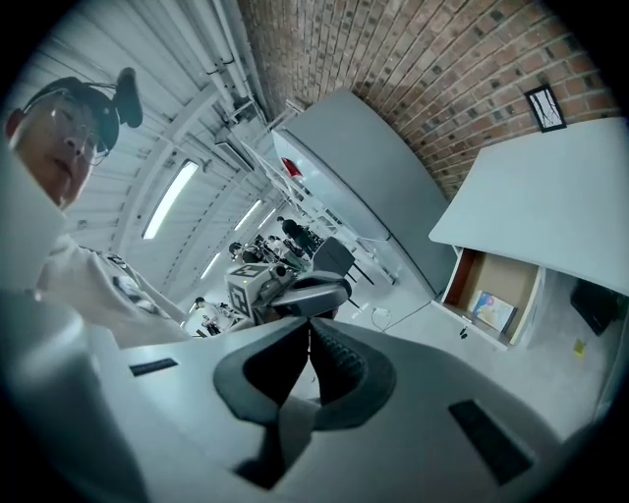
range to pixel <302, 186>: 1.23 meters
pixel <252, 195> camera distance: 3.82 meters
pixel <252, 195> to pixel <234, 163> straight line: 1.29 meters
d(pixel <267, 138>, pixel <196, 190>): 2.01 meters
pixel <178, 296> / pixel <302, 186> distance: 4.96 meters
